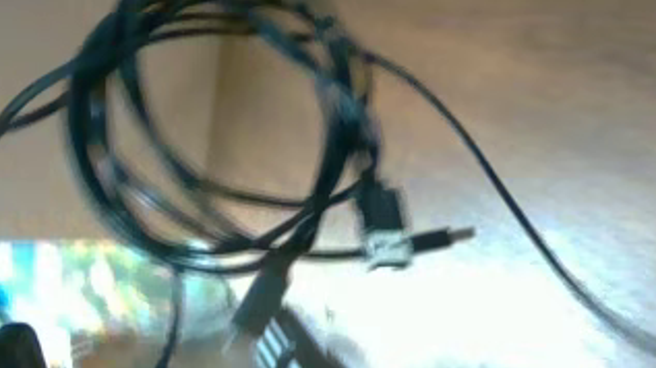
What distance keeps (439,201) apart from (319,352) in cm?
24.2

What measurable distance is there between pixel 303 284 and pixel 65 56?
1.516ft

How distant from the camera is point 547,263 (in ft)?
1.237

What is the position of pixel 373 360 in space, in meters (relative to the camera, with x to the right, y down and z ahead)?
(0.038, 0.142, 0.557)

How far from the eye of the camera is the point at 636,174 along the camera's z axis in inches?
12.63

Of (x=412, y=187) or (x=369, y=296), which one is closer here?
(x=412, y=187)

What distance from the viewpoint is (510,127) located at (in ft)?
1.328

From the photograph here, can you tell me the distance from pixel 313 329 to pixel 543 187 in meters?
0.345

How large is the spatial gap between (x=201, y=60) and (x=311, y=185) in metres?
0.386

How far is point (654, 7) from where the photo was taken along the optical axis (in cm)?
30.9

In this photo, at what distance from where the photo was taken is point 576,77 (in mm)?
356

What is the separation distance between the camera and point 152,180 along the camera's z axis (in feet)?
3.271

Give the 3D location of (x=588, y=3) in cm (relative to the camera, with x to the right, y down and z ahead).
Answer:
(14.1, -9.7, 34.6)

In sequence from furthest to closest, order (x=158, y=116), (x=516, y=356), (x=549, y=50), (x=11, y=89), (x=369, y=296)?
(x=158, y=116) → (x=11, y=89) → (x=369, y=296) → (x=516, y=356) → (x=549, y=50)

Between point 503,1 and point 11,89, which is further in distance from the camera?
point 11,89

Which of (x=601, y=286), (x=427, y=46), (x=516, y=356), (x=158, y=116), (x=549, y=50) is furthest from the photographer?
(x=158, y=116)

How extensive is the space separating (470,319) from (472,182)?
0.089m

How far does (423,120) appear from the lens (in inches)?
19.53

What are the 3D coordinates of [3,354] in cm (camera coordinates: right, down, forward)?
(-4.1, 2.1, 9.0)

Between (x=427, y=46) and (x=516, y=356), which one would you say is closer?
(x=516, y=356)

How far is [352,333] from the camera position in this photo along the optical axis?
592 millimetres

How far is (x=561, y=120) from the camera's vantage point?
366 mm

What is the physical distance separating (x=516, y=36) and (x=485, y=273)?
15.1 centimetres
